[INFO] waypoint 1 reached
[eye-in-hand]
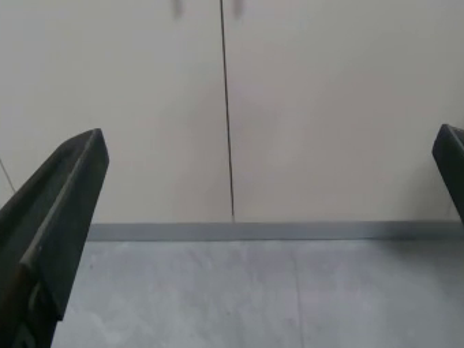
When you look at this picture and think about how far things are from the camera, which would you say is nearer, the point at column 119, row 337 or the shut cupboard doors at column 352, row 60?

The shut cupboard doors at column 352, row 60.

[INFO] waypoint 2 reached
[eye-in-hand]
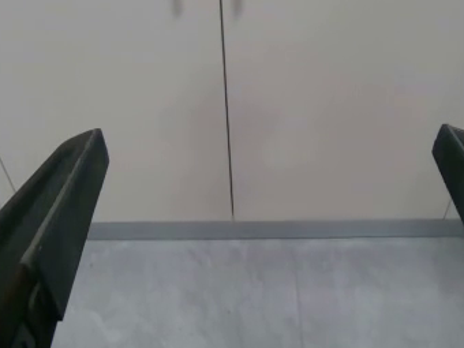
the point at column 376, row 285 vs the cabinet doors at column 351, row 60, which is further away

The point at column 376, row 285.

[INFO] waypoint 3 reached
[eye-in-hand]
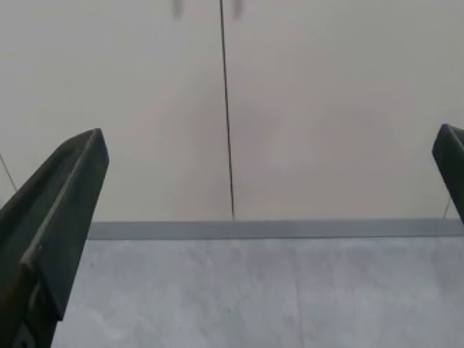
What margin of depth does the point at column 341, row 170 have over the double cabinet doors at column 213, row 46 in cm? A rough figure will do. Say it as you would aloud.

Sixteen centimetres.

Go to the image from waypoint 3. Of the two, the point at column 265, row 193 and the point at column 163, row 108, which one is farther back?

The point at column 265, row 193.

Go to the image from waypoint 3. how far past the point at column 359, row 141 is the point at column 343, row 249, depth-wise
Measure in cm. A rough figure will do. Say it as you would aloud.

Nineteen centimetres.

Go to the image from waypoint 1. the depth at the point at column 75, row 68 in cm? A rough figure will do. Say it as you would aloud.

Sixty-six centimetres.

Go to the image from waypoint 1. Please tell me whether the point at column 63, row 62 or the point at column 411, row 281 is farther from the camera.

The point at column 411, row 281.

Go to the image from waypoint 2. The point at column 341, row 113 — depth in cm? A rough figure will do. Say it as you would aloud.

Seventy-two centimetres.

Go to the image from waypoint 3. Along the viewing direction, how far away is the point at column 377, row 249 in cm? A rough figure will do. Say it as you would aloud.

Ninety-four centimetres.

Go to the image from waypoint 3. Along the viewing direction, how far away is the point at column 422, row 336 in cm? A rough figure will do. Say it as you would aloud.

Eighty-one centimetres.

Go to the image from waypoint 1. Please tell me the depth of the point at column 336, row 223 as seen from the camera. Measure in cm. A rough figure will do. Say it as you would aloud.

Ninety-three centimetres.

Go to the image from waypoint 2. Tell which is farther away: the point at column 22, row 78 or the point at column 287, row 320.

The point at column 287, row 320.

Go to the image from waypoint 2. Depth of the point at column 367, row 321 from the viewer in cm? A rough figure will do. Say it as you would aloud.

Eighty-three centimetres.

